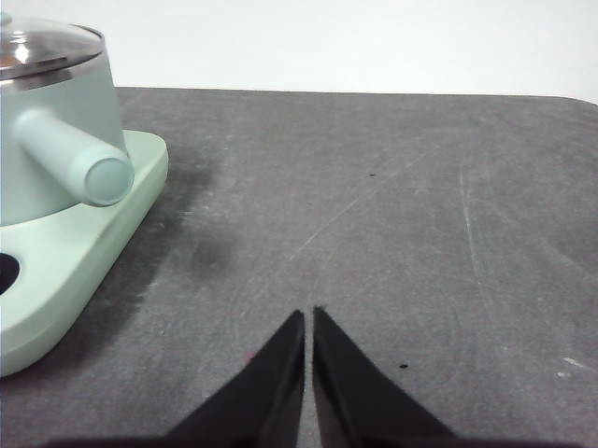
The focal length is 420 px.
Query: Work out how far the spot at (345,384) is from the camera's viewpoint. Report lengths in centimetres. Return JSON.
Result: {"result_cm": 8.1}
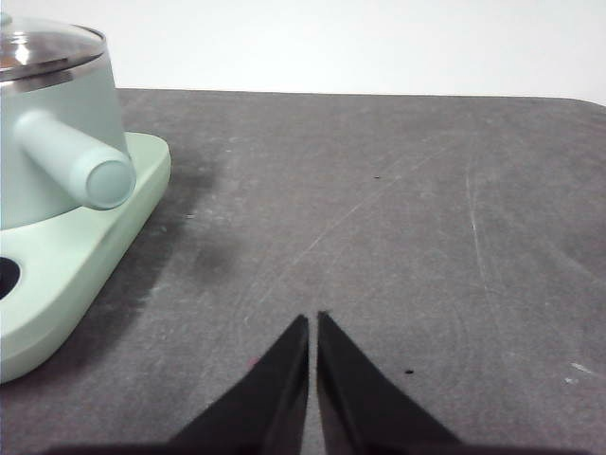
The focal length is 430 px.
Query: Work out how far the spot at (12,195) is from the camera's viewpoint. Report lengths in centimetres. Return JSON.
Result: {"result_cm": 25.6}
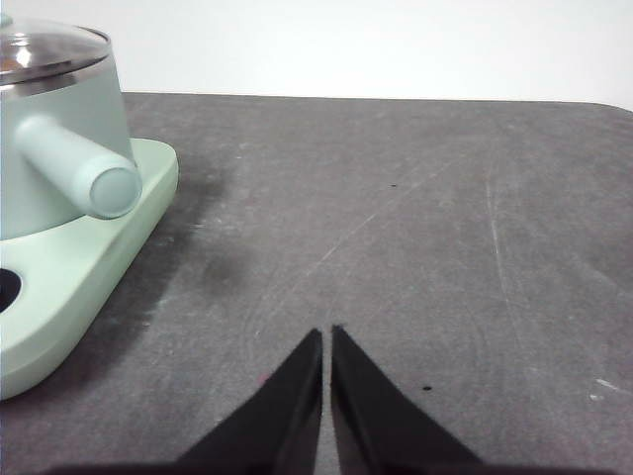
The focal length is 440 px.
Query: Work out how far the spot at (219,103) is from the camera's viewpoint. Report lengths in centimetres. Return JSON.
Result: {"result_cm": 65.8}
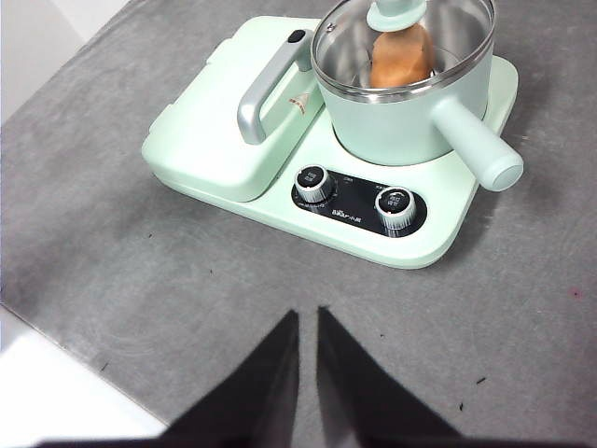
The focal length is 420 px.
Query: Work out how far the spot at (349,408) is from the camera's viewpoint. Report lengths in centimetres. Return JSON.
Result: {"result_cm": 7.5}
